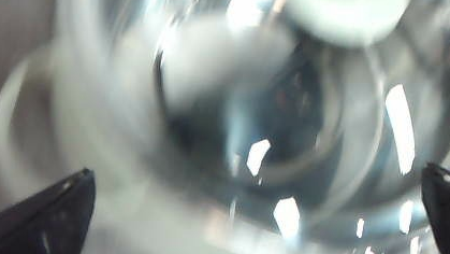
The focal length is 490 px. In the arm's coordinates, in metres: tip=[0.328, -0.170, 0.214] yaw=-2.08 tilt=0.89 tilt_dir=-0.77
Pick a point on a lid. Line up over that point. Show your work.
Lid: pixel (286, 55)
Where the gripper would land: (204, 233)
Offset right in the picture: about 0.078 m
Offset up in the picture: about 0.158 m
Picture right, in the arm's axes = (cos(yaw), sin(yaw)) = (cos(-2.08), sin(-2.08)) = (-0.487, -0.873)
Picture up, in the arm's axes = (-sin(yaw), cos(yaw)) = (0.873, -0.487)
Move = offset right * picture right + offset up * picture up = 0.078 * (-0.487, -0.873) + 0.158 * (0.873, -0.487) = (0.100, -0.145) m
Goal = tip + move = (0.328, -0.170) + (0.100, -0.145) = (0.428, -0.315) m
Distance to move = sqrt(0.100^2 + (-0.145)^2) = 0.176 m
Lined up before the move (within 0.02 m)? 0.176 >= 0.02, so no
